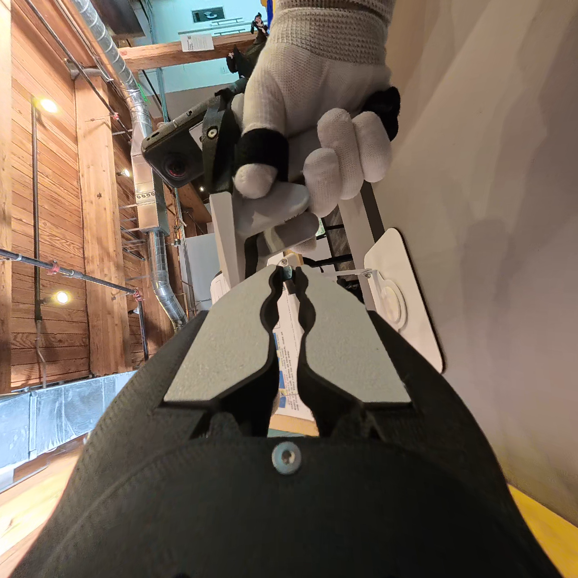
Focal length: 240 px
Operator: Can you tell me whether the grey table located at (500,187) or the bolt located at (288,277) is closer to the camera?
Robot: bolt
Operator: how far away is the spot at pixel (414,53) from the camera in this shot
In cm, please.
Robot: 26.3
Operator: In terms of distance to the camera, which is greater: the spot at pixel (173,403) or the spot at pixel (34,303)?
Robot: spot at pixel (34,303)
